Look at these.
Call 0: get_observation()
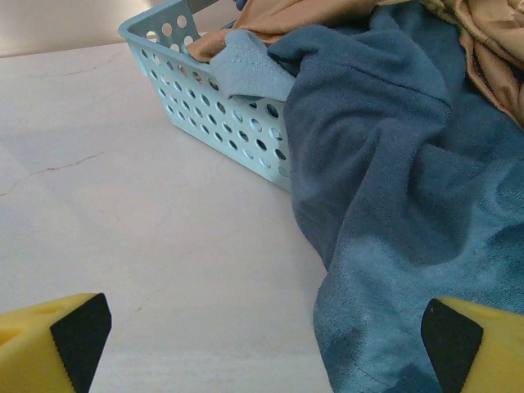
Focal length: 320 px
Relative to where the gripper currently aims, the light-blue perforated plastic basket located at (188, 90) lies 49 millimeters to the left and 40 millimeters up.
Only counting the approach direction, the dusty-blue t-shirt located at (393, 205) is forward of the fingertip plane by 29 millimeters.
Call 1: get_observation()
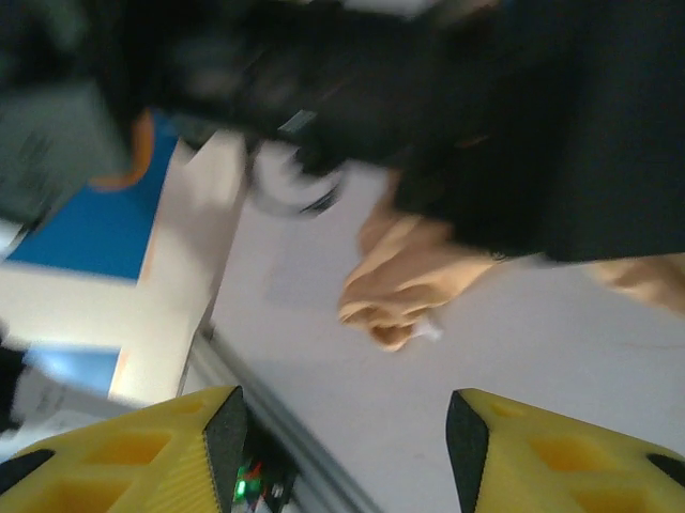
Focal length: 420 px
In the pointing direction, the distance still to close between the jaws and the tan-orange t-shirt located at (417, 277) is 251 millimeters.
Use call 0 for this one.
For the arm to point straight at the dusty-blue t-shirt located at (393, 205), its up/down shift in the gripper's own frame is 20 millimeters up.
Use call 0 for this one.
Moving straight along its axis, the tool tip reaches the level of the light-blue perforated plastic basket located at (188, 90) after 148 millimeters.
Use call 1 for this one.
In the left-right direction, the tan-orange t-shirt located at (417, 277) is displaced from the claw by 63 millimeters to the right.
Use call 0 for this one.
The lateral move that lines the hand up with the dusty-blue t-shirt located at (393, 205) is 44 millimeters to the right.
